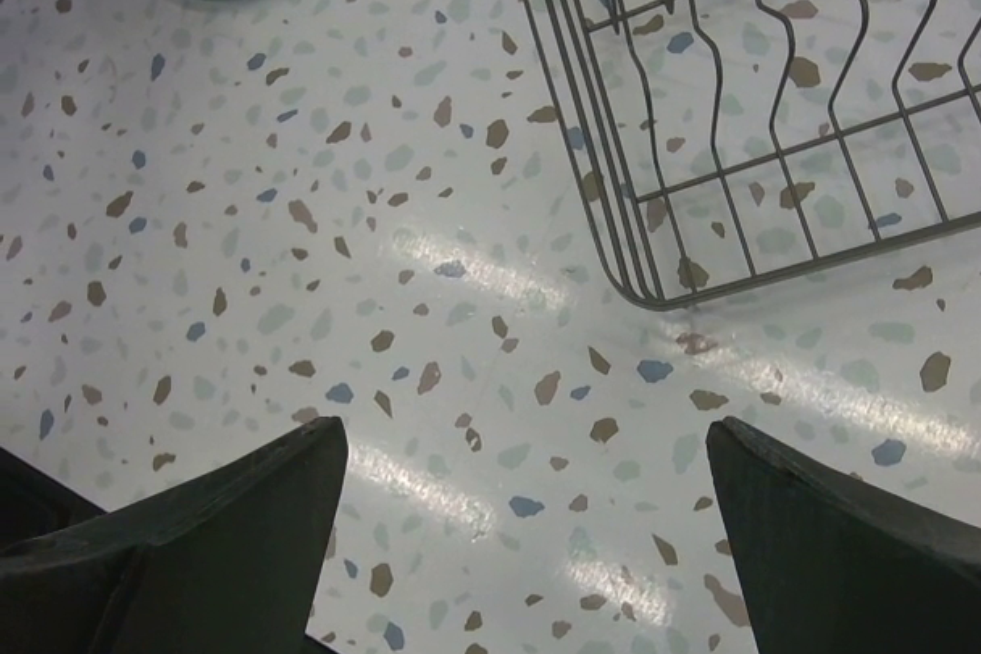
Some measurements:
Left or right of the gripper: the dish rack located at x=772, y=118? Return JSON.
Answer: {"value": "right"}
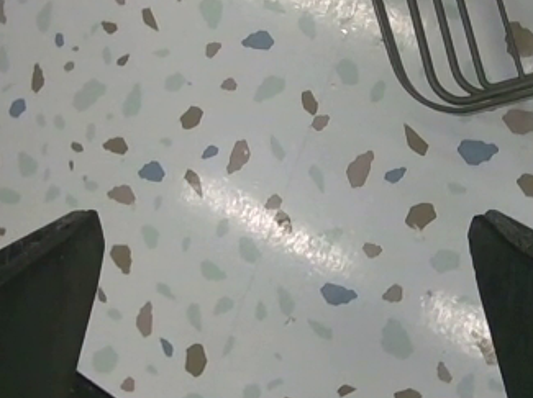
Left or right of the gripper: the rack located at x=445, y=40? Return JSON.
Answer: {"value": "right"}
